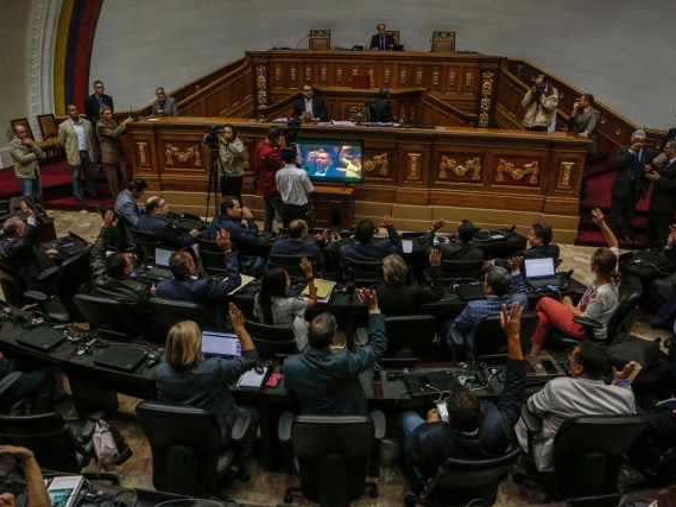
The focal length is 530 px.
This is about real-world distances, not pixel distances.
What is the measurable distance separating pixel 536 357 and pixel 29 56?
998 cm

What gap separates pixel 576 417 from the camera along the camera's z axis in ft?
8.05

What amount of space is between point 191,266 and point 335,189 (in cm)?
341

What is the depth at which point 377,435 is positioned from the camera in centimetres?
272

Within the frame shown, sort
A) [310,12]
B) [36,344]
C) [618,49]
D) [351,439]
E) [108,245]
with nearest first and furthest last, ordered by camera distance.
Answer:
[351,439] → [36,344] → [108,245] → [618,49] → [310,12]

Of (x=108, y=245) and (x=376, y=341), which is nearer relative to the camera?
(x=376, y=341)

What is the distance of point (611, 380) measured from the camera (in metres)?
2.95

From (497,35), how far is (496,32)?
53mm

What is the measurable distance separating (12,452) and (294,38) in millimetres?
10812

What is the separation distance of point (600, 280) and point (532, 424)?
1.45 m

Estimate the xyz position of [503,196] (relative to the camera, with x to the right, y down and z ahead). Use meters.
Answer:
(2.19, -0.75, 6.93)

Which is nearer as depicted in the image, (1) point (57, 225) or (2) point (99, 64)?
(1) point (57, 225)

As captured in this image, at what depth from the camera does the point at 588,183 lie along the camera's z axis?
8177mm

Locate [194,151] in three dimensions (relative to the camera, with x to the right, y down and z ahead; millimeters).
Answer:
(-2038, -1450, 7492)

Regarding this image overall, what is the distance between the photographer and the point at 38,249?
474 centimetres

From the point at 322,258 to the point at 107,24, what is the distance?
8328 mm

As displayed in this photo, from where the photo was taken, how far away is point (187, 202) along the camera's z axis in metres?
7.74

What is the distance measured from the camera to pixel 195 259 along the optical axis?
4895mm

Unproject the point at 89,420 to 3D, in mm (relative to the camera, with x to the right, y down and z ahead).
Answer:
(-1363, 920, 2909)

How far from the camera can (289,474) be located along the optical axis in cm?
332

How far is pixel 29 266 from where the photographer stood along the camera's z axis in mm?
4682

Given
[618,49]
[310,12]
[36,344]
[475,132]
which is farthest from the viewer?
[310,12]

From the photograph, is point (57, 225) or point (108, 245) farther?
point (57, 225)
